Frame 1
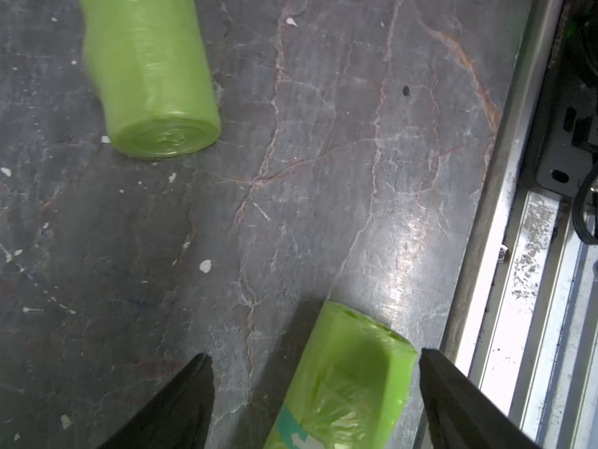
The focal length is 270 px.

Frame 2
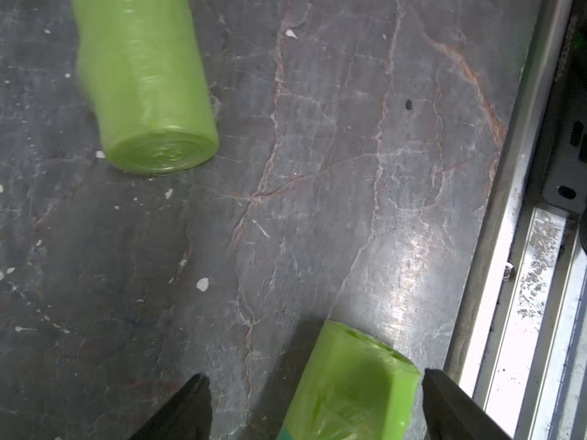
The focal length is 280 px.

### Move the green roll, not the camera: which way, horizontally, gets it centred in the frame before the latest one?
right

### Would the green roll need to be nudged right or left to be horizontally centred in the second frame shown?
right

